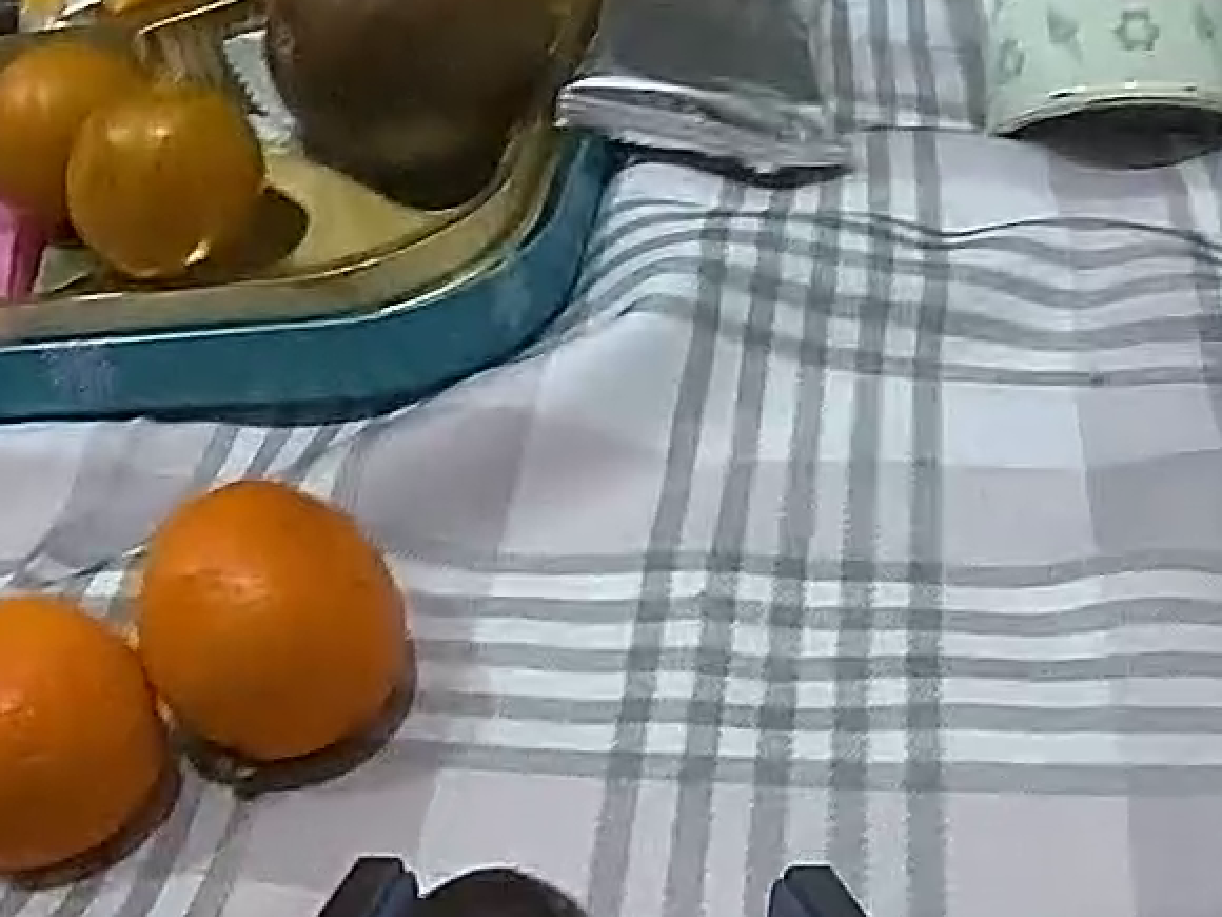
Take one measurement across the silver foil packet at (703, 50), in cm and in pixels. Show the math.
Real span ≈ 5.8 cm
Edges: (600, 16), (831, 93)
Span in the image = sqrt((831 - 600)^2 + (93 - 16)^2) = 243 px
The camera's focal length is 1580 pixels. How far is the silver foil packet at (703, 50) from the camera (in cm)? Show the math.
Distance from the camera = focal length * real span / span in the image = 1580 * 5.8 / 243 = 37.7 cm
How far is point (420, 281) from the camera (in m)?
0.29
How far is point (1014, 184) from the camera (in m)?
0.34
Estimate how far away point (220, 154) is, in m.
0.28
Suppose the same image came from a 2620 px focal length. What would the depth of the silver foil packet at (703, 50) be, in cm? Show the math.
Distance from the camera = focal length * real span / span in the image = 2620 * 5.8 / 243 = 62.5 cm
